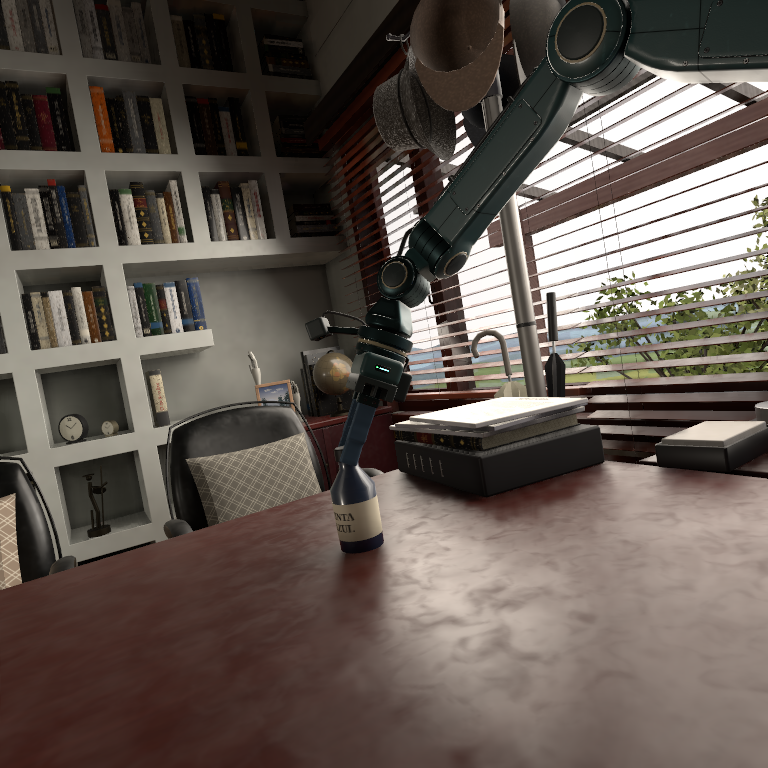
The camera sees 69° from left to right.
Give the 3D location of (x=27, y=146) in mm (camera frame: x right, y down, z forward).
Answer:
(-1347, -897, 2100)

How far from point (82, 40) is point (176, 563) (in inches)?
92.81

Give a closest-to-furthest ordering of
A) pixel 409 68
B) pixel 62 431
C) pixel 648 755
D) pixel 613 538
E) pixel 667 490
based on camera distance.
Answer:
pixel 648 755
pixel 613 538
pixel 667 490
pixel 409 68
pixel 62 431

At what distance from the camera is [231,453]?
1662 mm

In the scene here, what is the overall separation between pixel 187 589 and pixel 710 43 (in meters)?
0.726

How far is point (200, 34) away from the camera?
2421mm

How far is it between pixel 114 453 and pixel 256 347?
860 millimetres

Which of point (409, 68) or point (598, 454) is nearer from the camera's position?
point (598, 454)

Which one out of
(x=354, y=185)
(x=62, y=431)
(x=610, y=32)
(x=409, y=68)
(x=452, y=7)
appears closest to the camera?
(x=610, y=32)

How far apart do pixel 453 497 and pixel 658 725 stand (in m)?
0.532

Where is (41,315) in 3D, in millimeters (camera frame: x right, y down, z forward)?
(-1296, -259, 2104)

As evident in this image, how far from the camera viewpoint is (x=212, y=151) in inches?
95.67

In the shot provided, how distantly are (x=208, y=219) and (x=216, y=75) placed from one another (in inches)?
25.22

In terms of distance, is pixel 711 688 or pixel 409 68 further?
pixel 409 68

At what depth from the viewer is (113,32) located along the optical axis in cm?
225.7

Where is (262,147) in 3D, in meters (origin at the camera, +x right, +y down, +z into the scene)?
(-0.552, -1.074, 2.524)

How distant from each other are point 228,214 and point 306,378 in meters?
0.821

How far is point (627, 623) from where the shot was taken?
41.3 cm

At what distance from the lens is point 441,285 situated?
2.171 metres

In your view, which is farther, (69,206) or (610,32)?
(69,206)

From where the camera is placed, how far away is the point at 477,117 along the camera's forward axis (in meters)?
1.452

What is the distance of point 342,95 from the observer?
222.6cm

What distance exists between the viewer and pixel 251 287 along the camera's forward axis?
9.126 feet
